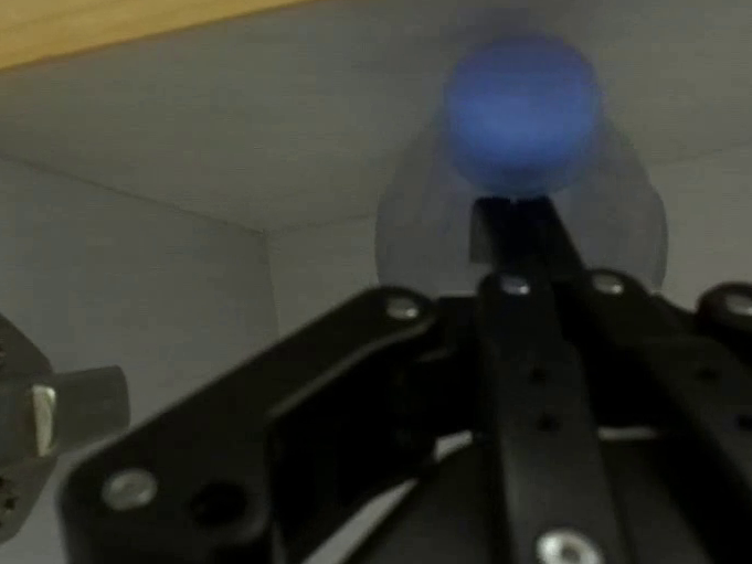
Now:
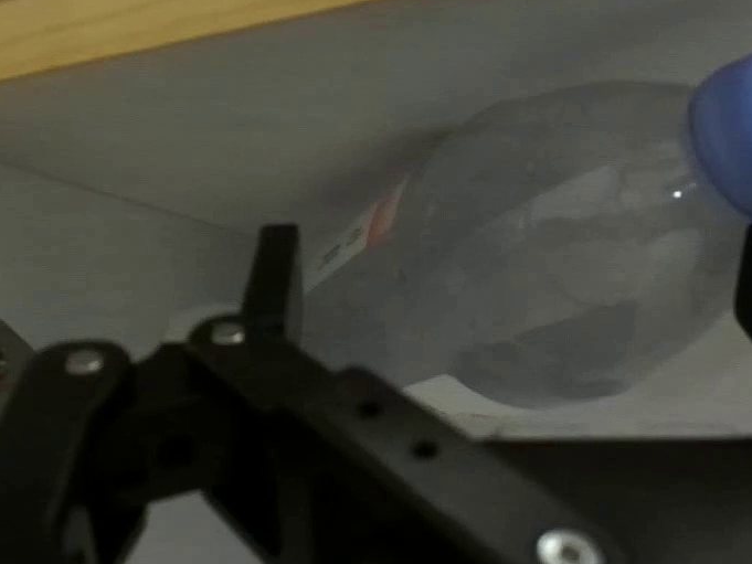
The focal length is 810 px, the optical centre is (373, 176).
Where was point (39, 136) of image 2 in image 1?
[33, 127]
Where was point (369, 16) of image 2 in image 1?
[362, 2]
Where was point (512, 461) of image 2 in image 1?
on the gripper
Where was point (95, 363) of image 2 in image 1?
on the gripper
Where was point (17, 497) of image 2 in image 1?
on the gripper
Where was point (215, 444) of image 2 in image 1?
on the gripper
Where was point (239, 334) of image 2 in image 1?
on the gripper
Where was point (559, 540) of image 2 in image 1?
on the gripper
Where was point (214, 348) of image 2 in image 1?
on the gripper
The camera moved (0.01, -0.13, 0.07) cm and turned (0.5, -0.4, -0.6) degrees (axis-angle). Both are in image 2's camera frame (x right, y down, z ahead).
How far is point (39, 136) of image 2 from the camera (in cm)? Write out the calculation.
Same point in image 1: (33, 127)
Lens distortion: small
With the camera's turn undone = (33, 127) rotated by (-0.5, 0.4, 0.6) degrees = (40, 131)
Disparity in y = 131 - 136 = -5 px, too small to triangulate
Estimated depth ≈ 18.8 cm
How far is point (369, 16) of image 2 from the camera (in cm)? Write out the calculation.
Same point in image 1: (362, 2)
Lens distortion: small
With the camera's turn undone = (362, 2) rotated by (-0.5, 0.4, 0.6) degrees = (369, 9)
Disparity in y = 9 - 16 = -7 px, too small to triangulate
Estimated depth ≈ 15.0 cm
